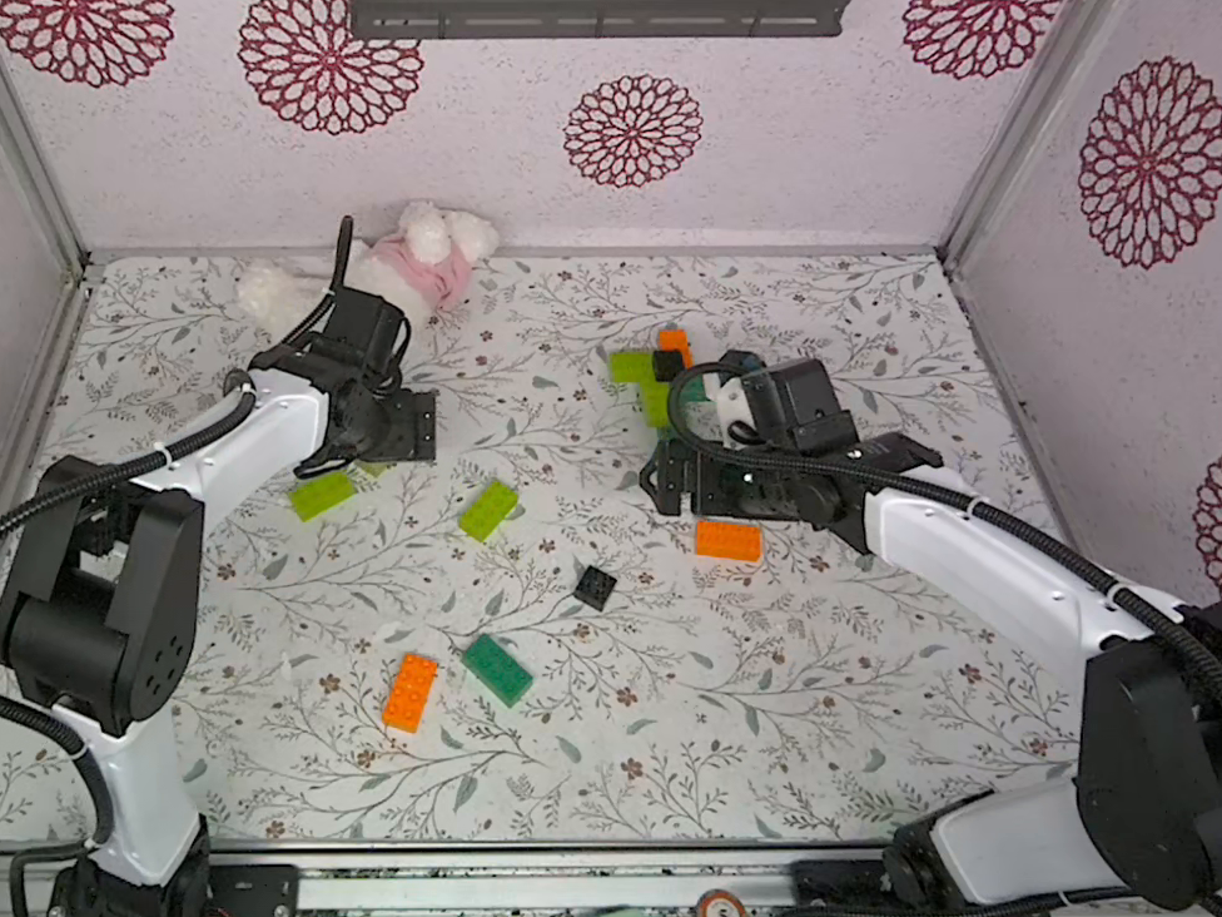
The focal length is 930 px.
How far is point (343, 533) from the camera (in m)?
0.983
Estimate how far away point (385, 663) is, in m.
0.894
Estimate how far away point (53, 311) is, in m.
1.242
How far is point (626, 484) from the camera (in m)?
1.020
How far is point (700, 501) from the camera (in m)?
0.793
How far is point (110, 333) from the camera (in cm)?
116.2
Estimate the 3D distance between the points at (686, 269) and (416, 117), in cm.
40.7
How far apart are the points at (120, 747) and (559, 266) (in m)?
0.838
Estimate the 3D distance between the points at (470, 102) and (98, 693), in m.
0.796
